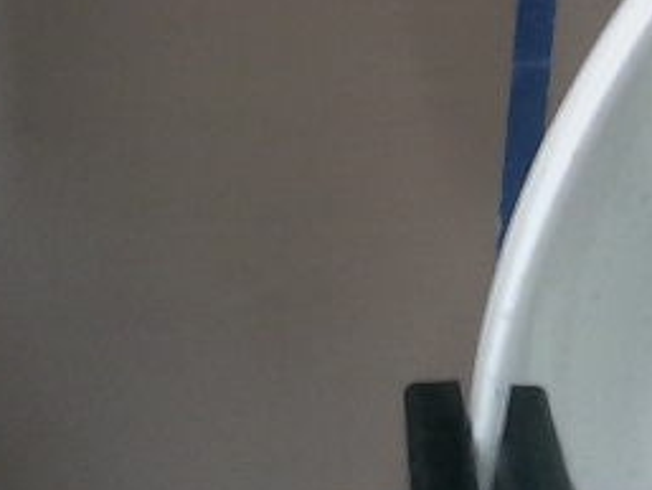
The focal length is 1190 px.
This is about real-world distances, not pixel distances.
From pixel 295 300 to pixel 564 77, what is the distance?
7.8 centimetres

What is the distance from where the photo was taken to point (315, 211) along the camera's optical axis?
25.4 cm

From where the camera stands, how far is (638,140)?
0.505 feet

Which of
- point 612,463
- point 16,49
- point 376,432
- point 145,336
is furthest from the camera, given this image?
point 376,432

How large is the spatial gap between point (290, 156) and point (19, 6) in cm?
6.2

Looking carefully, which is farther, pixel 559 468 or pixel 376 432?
pixel 376 432

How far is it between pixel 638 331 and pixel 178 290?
0.110m

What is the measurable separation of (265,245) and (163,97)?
38mm

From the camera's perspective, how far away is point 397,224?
0.855ft

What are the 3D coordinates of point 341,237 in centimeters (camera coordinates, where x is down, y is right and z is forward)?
(-0.2, 0.3, 25.7)

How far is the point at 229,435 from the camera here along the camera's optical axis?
0.263 m

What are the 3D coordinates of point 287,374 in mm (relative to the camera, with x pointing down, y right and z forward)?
(28, -8, 263)

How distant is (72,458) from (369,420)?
0.215 feet

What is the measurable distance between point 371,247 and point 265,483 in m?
0.058

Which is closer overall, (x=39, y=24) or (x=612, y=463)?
(x=612, y=463)

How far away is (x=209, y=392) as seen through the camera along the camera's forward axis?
0.258 metres

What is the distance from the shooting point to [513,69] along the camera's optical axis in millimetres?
259

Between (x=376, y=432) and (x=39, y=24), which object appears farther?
(x=376, y=432)

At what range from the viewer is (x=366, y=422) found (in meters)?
0.273

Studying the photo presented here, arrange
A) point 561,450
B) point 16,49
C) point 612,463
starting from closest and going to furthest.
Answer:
point 561,450 < point 612,463 < point 16,49

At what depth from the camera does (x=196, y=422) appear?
10.21 inches

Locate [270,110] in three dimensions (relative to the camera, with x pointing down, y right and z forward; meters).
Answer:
(-0.028, -0.011, 0.244)

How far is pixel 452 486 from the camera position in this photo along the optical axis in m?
0.128
